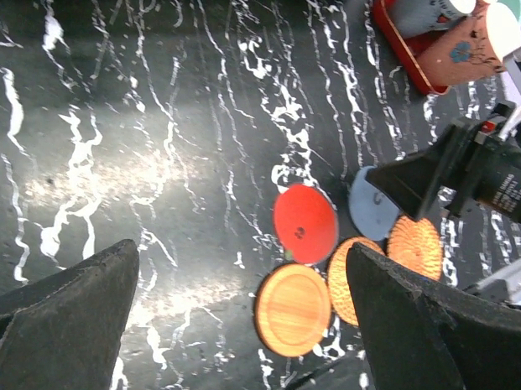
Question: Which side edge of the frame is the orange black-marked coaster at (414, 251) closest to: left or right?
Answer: Right.

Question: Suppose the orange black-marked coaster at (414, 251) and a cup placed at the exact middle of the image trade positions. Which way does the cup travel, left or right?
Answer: Right.

